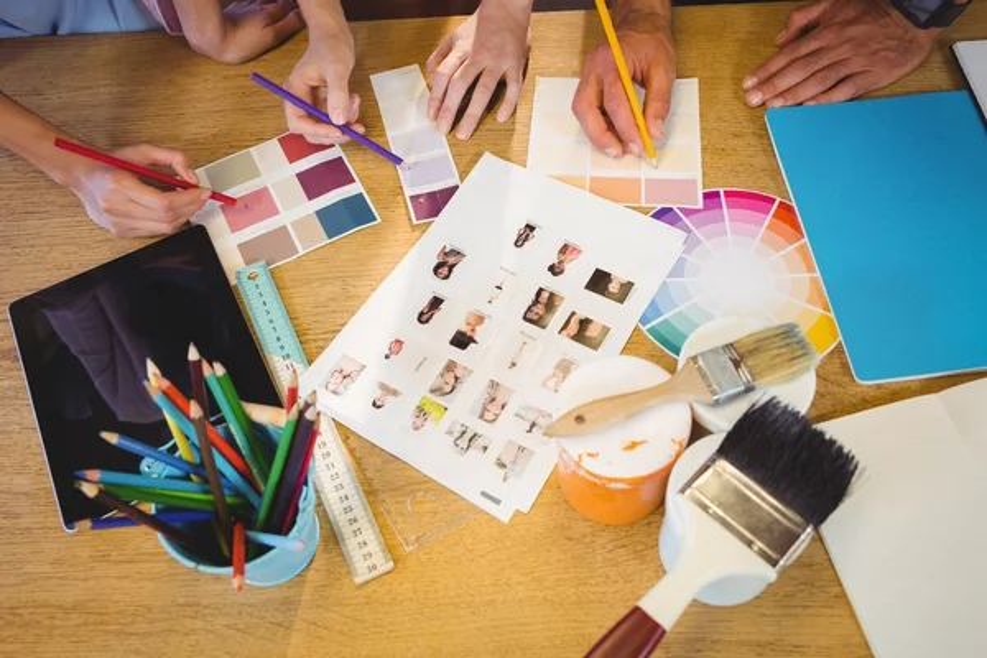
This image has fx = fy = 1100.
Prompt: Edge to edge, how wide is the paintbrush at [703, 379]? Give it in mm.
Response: Maybe 41 millimeters.

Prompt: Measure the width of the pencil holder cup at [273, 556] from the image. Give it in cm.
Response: I'd estimate 12 centimeters.

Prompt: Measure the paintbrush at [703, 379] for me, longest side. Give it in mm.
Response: Around 217 millimeters long.

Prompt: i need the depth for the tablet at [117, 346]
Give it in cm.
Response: About 99 centimeters from the camera.

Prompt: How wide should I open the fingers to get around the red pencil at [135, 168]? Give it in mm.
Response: I'd say 8 millimeters.

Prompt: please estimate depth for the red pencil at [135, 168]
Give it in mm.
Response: Roughly 1035 millimeters.

